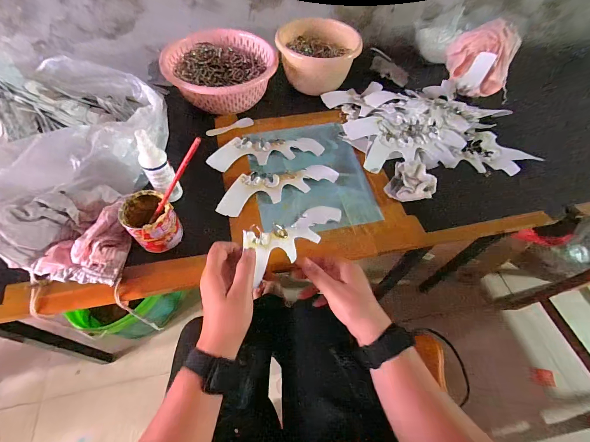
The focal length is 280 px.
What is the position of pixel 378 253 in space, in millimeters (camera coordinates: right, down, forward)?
(136, 53, 463)

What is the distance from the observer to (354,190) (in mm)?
505

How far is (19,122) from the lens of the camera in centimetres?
41.4

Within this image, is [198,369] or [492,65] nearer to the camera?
[198,369]

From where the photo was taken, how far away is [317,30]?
62.2 centimetres

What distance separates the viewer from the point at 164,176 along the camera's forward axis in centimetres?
42.0

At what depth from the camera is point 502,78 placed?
0.565 metres

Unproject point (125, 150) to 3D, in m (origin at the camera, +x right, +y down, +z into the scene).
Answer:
(-0.267, -0.110, 0.444)

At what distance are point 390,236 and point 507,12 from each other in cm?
68.4

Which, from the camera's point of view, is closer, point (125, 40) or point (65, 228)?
point (65, 228)

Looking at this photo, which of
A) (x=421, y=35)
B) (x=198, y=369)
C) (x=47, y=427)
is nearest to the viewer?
(x=198, y=369)

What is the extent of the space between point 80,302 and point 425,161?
2.000ft

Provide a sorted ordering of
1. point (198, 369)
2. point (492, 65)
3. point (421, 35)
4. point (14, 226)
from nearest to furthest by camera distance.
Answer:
point (198, 369) < point (14, 226) < point (492, 65) < point (421, 35)

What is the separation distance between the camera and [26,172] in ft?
1.265

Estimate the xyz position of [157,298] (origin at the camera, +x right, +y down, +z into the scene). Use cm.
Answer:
(-44.4, 24.9, 91.3)

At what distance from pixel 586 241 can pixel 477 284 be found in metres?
0.371

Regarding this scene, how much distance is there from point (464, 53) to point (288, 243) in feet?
1.753

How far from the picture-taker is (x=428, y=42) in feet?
2.291

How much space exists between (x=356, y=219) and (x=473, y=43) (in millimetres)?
429

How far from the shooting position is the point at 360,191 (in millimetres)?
504

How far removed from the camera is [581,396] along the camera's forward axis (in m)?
0.837

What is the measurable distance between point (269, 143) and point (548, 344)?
1114 mm

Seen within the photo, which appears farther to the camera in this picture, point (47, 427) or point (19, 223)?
point (47, 427)
